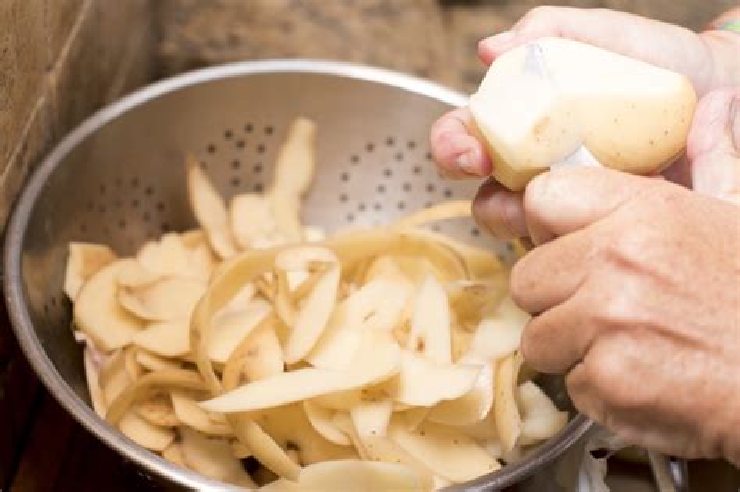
* **the raw potato at (569, 116) longest dimension (metres):** 0.10
